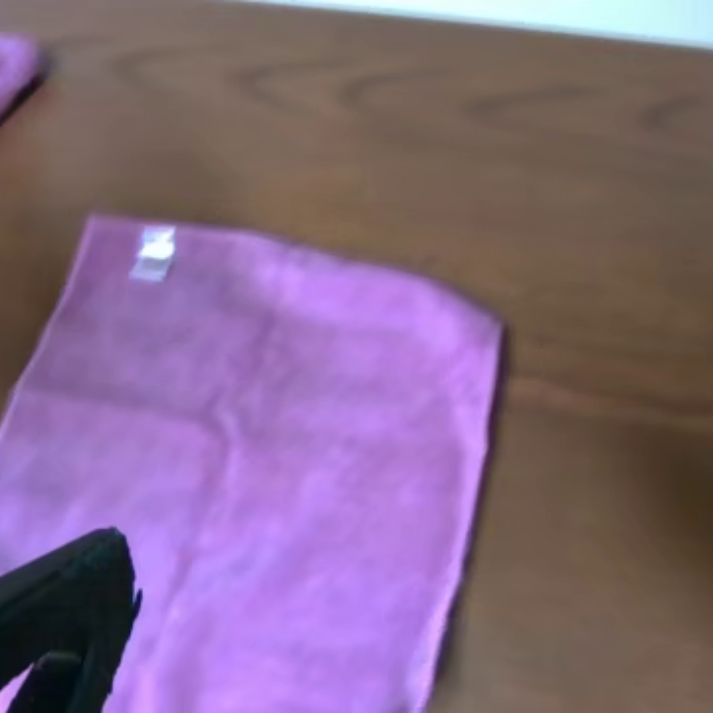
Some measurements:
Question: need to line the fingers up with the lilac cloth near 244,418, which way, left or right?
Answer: The lilac cloth near 244,418 is positioned to the gripper's left.

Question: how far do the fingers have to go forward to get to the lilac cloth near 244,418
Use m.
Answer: The gripper's remaining advance to be level with the lilac cloth near 244,418 is 0.259 metres.

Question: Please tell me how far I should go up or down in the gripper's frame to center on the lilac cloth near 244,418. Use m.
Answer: The gripper's vertical error to the lilac cloth near 244,418, expressed in its own frame, is 0.123 metres down.

